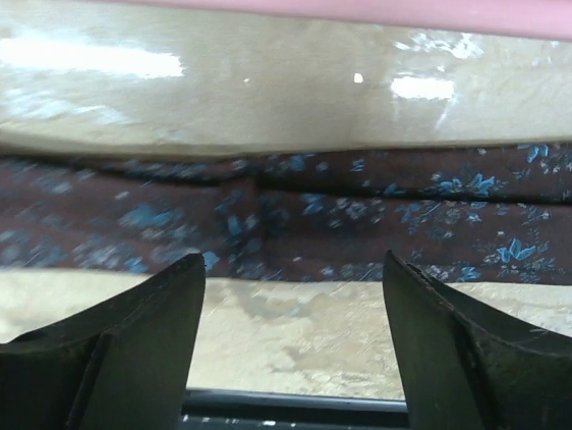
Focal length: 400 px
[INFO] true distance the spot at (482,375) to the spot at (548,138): 12 centimeters
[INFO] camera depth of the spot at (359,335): 22 centimeters
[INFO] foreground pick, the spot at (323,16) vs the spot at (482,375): the spot at (482,375)
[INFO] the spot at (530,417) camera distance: 6 centimeters
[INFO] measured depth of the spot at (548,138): 15 centimeters
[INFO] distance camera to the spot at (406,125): 15 centimeters
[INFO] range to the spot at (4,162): 16 centimeters
